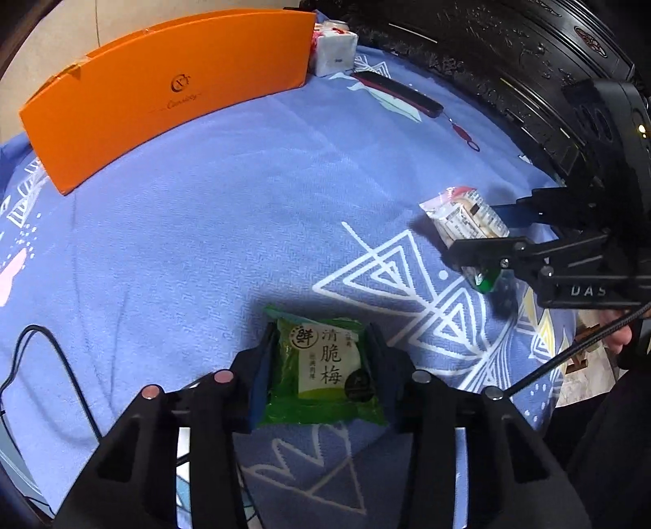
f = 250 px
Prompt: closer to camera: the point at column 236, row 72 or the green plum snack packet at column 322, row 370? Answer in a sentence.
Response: It's the green plum snack packet at column 322, row 370.

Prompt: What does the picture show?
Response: Black gripper jaws are around a green packet on a blue patterned cloth, with an orange box, a phone and another packet by a second gripper further back.

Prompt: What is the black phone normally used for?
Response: Calls and messages

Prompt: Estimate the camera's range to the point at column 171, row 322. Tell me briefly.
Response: Roughly 12.3 centimeters.

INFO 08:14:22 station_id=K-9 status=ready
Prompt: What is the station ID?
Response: K-9

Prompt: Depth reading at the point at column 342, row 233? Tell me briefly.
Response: Approximately 17.1 centimeters.

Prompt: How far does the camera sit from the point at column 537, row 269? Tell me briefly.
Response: Estimated at 9.5 centimeters.

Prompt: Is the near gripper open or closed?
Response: It is partly open, with its jaws on either side of a green packet.

